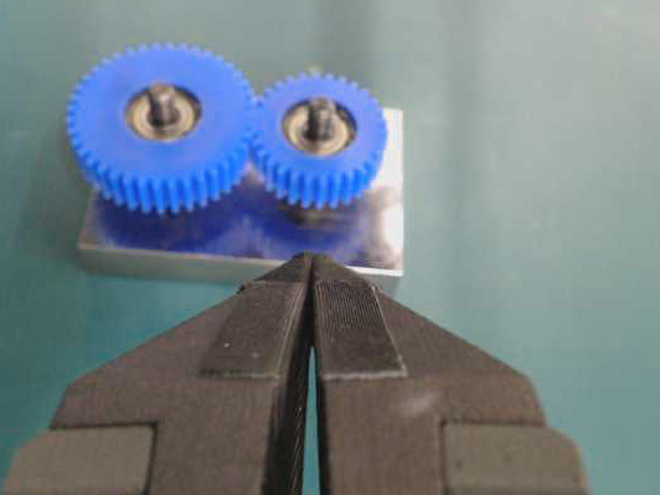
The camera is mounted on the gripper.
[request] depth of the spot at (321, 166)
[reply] 35.9 cm
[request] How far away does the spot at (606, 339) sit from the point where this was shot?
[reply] 38.8 cm
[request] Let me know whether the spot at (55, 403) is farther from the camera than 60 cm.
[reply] nope
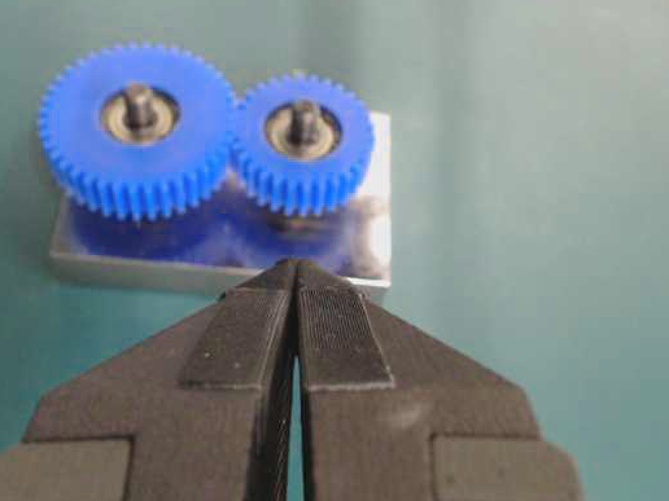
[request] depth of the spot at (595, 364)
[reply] 38.7 cm
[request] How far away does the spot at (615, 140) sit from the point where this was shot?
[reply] 46.8 cm
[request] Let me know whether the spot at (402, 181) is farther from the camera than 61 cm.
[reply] nope
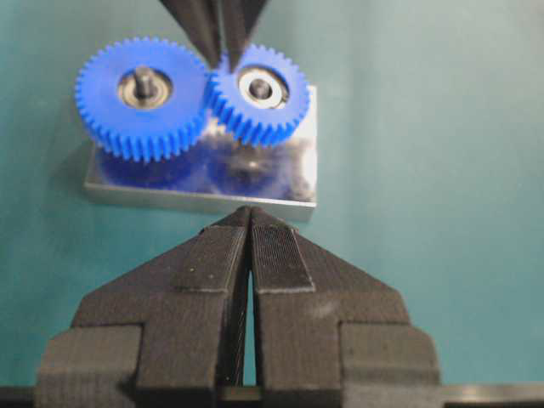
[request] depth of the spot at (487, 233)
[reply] 38.4 cm
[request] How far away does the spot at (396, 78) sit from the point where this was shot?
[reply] 45.1 cm
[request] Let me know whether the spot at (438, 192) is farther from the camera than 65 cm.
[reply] nope
